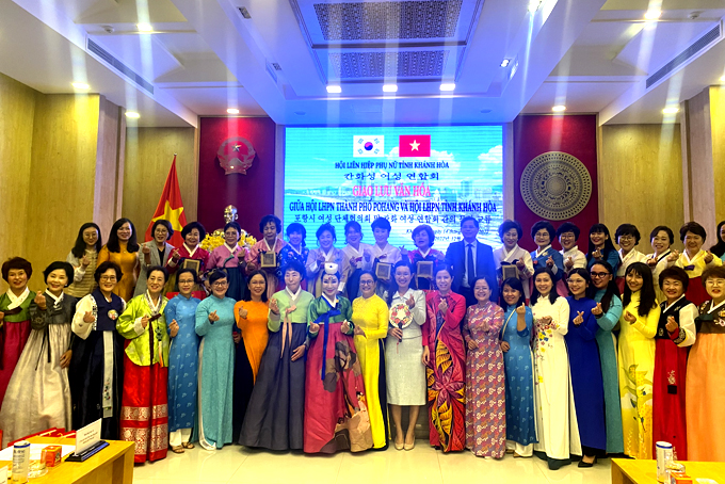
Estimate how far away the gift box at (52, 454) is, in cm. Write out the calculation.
Endpoints: (51, 444), (51, 467)
Actual size: about 10.0 cm
Size in pixels = 467 - 444 = 23 px
Focal length: about 480 px
Distance from the camera = focal length * actual size / size in pixels = 480 * 10.0 / 23 = 208.7 cm
